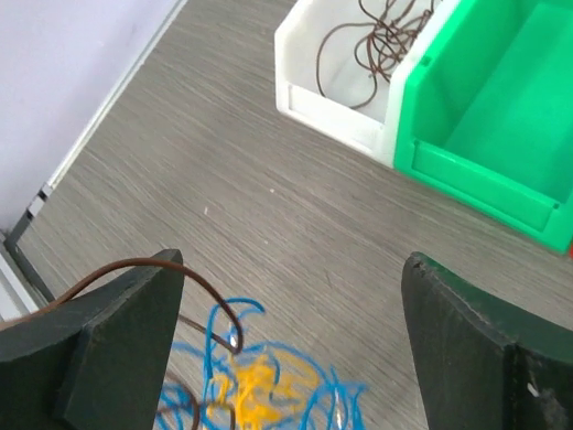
Q1. Would rotating the camera to the right push the empty green bin seen at (564, 77) further from the centre of view?
A1. no

Q2. To slide the empty green bin seen at (564, 77) away from the centre of the photo, which side of it should you push on, right or left?
A2. left

